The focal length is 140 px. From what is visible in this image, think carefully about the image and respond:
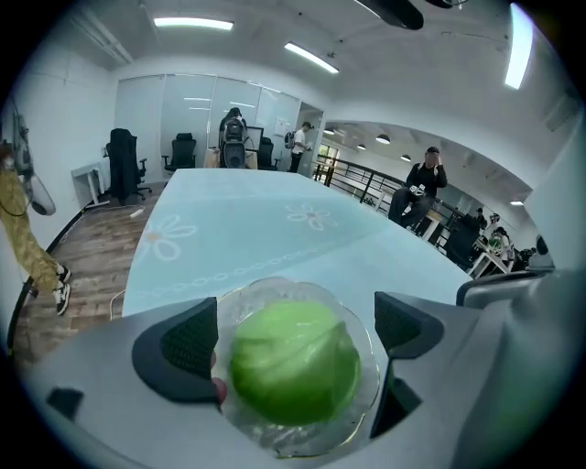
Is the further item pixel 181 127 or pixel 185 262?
pixel 181 127

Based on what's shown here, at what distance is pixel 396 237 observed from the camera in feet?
1.322

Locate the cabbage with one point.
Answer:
(294, 366)

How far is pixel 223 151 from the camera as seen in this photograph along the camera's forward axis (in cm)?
170.9

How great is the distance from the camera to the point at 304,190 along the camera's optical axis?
62.2 centimetres

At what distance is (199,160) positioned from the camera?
2.481 metres

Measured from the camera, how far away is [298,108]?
2998mm

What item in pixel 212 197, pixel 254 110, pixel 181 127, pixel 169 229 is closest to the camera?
pixel 169 229

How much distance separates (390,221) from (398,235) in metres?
0.141

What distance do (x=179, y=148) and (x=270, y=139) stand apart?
2.019m

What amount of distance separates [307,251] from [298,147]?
11.017ft

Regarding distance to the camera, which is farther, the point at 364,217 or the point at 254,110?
the point at 254,110

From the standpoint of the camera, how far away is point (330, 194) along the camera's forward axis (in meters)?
0.659

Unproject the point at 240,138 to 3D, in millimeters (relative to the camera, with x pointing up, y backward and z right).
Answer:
(1363, -1738, -796)

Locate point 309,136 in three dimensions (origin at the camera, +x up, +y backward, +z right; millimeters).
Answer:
(2970, -3845, 484)

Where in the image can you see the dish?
(275, 288)

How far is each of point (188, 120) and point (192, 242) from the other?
3468 mm

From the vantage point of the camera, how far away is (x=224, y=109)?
2.200 metres

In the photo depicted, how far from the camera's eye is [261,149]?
2.922 m
